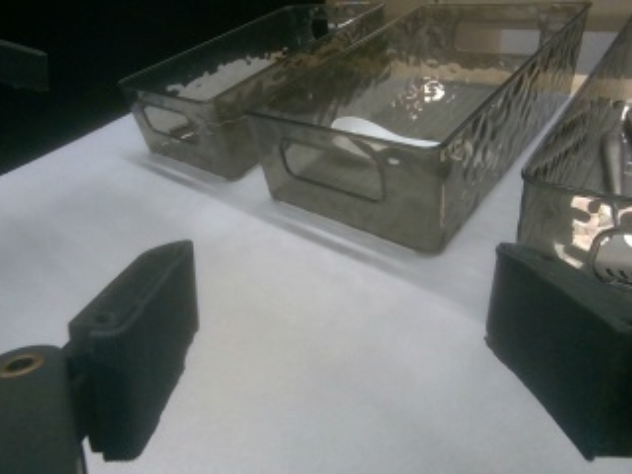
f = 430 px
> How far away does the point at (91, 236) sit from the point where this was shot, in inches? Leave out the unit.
14.0
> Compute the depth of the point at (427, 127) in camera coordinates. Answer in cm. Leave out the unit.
39.6
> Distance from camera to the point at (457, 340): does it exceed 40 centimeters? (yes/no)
no
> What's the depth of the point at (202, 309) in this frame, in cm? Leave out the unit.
27.0
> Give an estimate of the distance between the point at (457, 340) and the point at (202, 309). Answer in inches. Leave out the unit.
6.0
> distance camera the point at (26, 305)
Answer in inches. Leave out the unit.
11.8
